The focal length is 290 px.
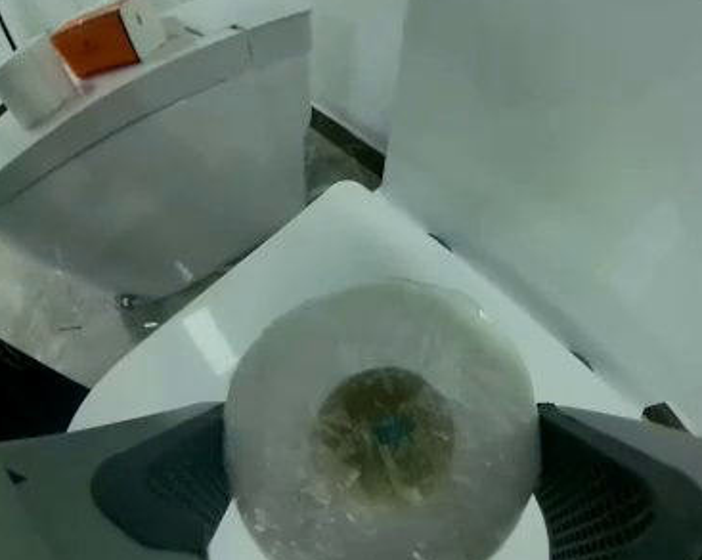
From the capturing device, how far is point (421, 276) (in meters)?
0.208

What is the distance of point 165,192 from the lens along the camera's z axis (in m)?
0.454

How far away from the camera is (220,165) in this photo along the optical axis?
491 mm

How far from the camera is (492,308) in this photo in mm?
196

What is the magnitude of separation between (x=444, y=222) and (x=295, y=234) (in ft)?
0.443

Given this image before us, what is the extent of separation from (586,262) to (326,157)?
34.50 inches

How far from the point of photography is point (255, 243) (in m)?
0.738

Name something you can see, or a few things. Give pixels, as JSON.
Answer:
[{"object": "toilet paper roll", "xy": [383, 432]}]

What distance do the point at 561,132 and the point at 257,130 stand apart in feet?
1.639

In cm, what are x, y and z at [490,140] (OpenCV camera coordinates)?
(9.1, -9.2, 16.4)

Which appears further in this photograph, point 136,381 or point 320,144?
point 320,144

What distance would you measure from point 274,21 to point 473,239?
0.430 m

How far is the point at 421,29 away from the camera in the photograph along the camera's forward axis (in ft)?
0.475

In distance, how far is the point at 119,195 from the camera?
0.397 metres

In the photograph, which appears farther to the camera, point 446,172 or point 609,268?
point 446,172

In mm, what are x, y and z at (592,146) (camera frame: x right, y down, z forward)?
(127, -70, 113)

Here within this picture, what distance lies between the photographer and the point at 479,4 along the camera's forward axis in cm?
10.8

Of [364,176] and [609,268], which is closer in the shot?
[609,268]
